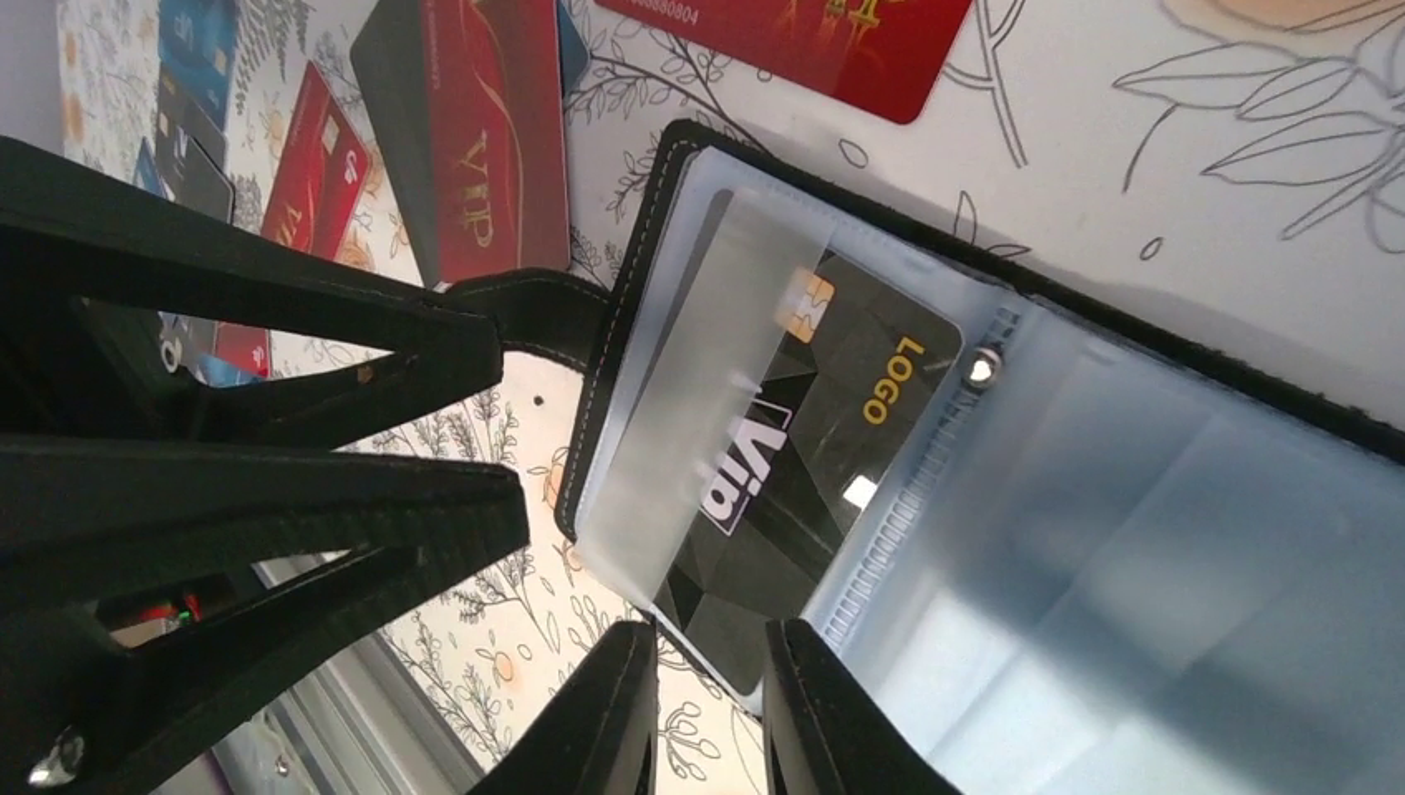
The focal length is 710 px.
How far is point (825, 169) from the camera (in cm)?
12.8
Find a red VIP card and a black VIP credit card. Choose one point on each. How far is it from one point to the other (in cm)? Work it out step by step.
Red VIP card: at (489, 37), depth ≈ 18.0 cm
Black VIP credit card: at (870, 348), depth ≈ 11.5 cm
Gap across the image ≈ 11.7 cm
Depth gap = 18.0 − 11.5 = 6.5 cm
Distance = √(gap across the image² + depth gap²) = √(11.7² + 6.5²) = 13.4 cm
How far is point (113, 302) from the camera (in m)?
0.11
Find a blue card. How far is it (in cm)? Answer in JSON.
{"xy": [202, 58], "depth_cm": 30.1}
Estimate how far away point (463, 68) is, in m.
0.19
